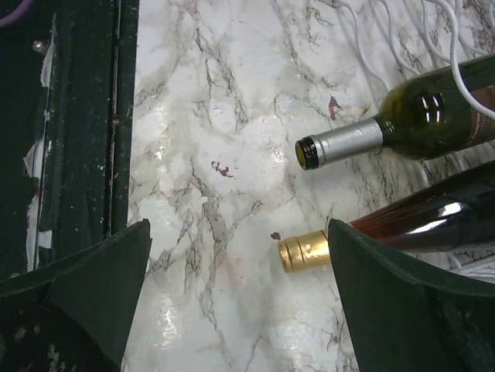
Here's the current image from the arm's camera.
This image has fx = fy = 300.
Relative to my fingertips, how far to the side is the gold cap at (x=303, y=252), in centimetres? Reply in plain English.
Best guess: 4.9 cm right.
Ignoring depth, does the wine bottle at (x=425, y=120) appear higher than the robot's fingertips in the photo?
Yes.
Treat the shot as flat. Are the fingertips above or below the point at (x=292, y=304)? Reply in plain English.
In the shot, the fingertips are above the point at (x=292, y=304).
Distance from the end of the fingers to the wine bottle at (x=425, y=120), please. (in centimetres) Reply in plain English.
That's about 19.2 cm.
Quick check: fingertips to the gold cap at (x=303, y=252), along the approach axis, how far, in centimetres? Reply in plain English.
Still 3.5 cm.
